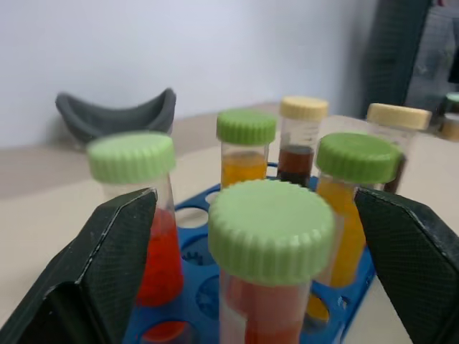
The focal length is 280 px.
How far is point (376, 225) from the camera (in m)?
0.087
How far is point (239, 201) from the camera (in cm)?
8.7
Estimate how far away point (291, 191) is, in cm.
9.3
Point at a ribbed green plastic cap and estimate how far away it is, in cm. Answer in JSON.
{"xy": [271, 227], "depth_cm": 7.5}
